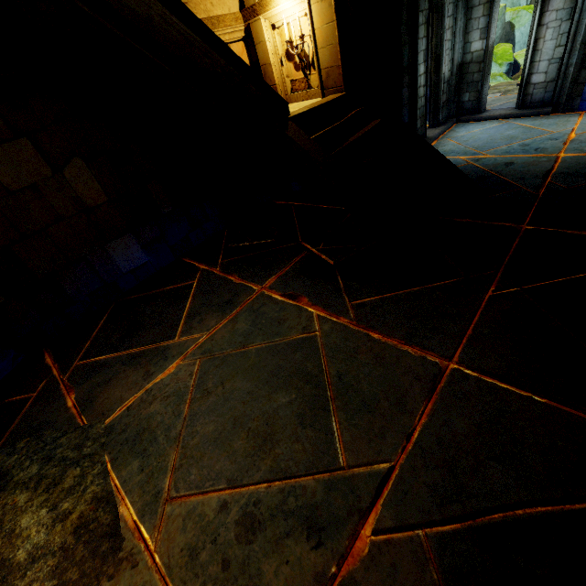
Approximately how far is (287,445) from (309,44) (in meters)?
6.54

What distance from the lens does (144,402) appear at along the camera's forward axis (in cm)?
340

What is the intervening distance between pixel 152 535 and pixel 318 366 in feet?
6.50

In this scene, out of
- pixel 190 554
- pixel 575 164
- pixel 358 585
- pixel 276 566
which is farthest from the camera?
pixel 575 164

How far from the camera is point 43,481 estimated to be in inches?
111

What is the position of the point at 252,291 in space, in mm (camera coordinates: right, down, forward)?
(-634, -21, 4562)

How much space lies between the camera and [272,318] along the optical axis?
156 inches

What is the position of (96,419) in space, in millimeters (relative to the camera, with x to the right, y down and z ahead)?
(-2262, 1461, 3375)

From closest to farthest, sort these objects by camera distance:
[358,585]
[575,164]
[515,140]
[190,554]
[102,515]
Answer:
[358,585] → [190,554] → [102,515] → [575,164] → [515,140]

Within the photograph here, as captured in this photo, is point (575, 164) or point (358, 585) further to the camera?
point (575, 164)

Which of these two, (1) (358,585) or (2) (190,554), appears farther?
(2) (190,554)

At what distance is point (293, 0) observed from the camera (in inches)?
191

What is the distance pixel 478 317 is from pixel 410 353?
0.88 m

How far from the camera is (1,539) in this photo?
2.46 m

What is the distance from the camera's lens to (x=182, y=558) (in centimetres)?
217

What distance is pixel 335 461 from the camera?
241 centimetres

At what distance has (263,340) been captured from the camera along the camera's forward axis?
12.1 ft

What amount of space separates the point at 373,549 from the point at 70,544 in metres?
2.40

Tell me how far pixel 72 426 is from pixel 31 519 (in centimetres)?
98

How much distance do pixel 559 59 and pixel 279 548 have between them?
34.4 feet

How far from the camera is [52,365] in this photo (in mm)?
4375

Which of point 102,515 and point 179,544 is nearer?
point 179,544

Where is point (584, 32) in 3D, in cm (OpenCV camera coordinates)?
(611, -546, 614)
